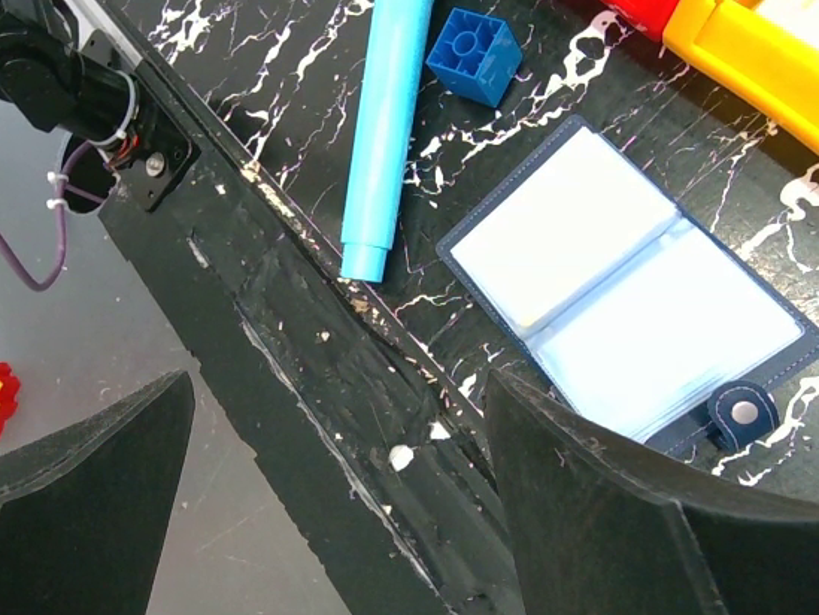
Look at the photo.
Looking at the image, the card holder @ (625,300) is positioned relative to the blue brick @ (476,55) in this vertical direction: down.
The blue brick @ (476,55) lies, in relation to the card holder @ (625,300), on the left side of it in the image.
